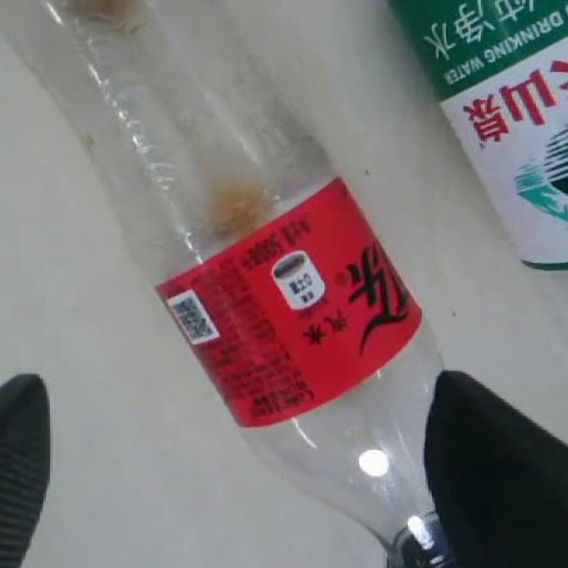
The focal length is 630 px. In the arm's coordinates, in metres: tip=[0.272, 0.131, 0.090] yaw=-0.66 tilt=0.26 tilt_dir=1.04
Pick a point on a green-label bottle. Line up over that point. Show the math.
Green-label bottle: pixel (527, 136)
Where the gripper would land: (243, 359)
Error right in the picture ≈ 0.069 m
Error up in the picture ≈ 0.058 m
Picture right, in the arm's axes = (cos(yaw), sin(yaw)) = (cos(-0.66), sin(-0.66)) = (0.790, -0.613)
Picture up, in the arm's axes = (-sin(yaw), cos(yaw)) = (0.613, 0.790)
Move = error right × picture right + error up × picture up = 0.069 × (0.790, -0.613) + 0.058 × (0.613, 0.790) = (0.090, 0.004) m
Goal = tip + move = (0.272, 0.131) + (0.090, 0.004) = (0.362, 0.135) m
Length of the move = √(0.090² + 0.004²) = 0.090 m
Already lined up (within 0.02 m)? 0.090 ≥ 0.02, so no
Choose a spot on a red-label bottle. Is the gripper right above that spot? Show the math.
Red-label bottle: pixel (285, 301)
Where the gripper would land: (243, 359)
Error right in the picture ≈ 0.010 m
Error up in the picture ≈ 0.015 m
Picture right, in the arm's axes = (cos(yaw), sin(yaw)) = (cos(-0.66), sin(-0.66)) = (0.790, -0.613)
Picture up, in the arm's axes = (-sin(yaw), cos(yaw)) = (0.613, 0.790)
Move = error right × picture right + error up × picture up = 0.010 × (0.790, -0.613) + 0.015 × (0.613, 0.790) = (0.017, 0.006) m
Goal = tip + move = (0.272, 0.131) + (0.017, 0.006) = (0.289, 0.137) m
Length of the move = √(0.017² + 0.006²) = 0.018 m
Lined up (within 0.02 m)? 0.018 < 0.02, so yes
